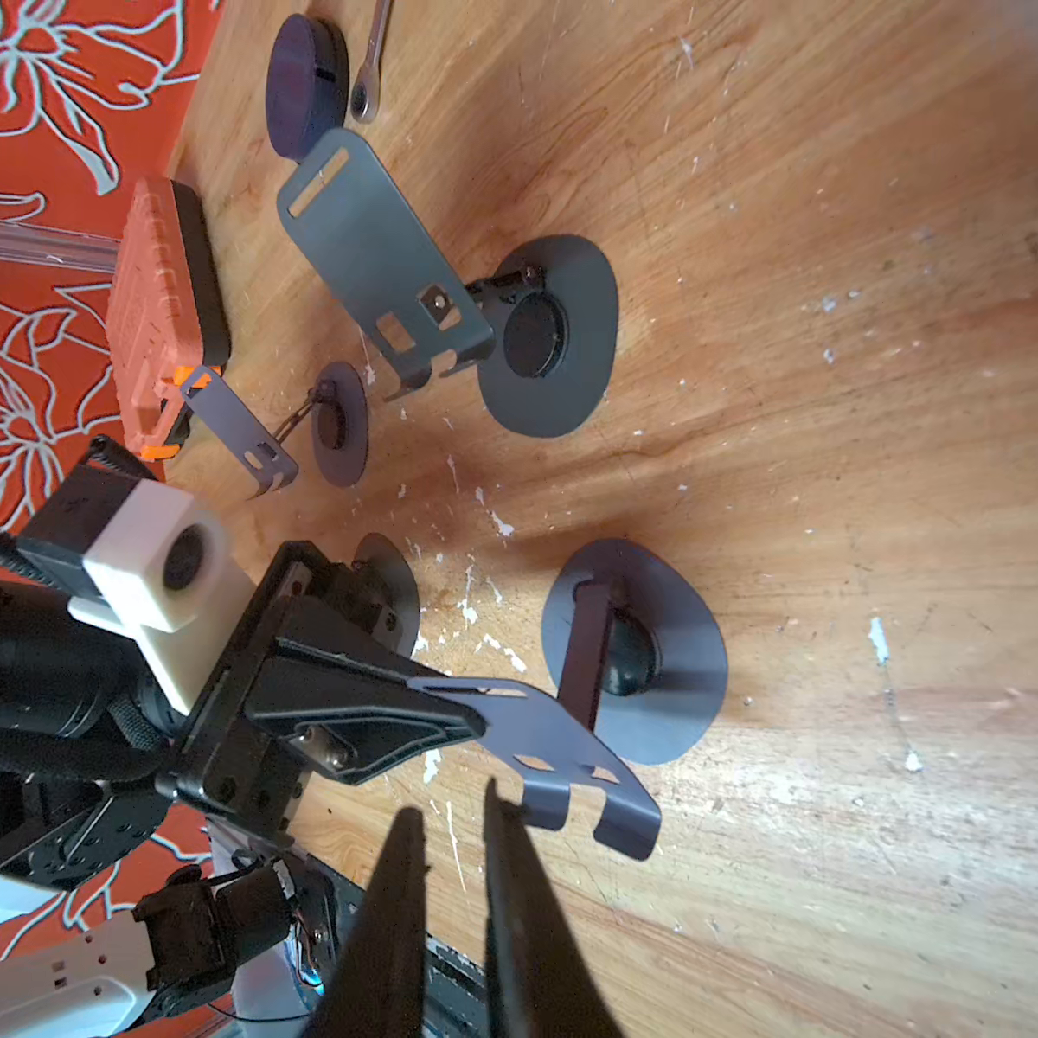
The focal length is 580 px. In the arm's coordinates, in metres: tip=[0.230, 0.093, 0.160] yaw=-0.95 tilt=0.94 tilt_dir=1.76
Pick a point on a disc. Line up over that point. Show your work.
Disc: at (548, 369)
Where the gripper would land: (816, 641)
Offset right in the image ≈ -0.112 m
Offset up in the image ≈ 0.089 m
Image right, in the arm's axes = (cos(yaw), sin(yaw)) = (cos(-0.95), sin(-0.95)) = (0.582, -0.813)
Image up, in the arm's axes = (-sin(yaw), cos(yaw)) = (0.813, 0.582)
Move = offset right * image right + offset up * image up = -0.112 * (0.582, -0.813) + 0.089 * (0.813, 0.582) = (0.007, 0.143) m
Goal = tip + move = (0.230, 0.093) + (0.007, 0.143) = (0.237, 0.236) m
Distance to move = sqrt(0.007^2 + 0.143^2) = 0.143 m
Lined up to begin with (within 0.02 m)? 0.143 >= 0.02, so no
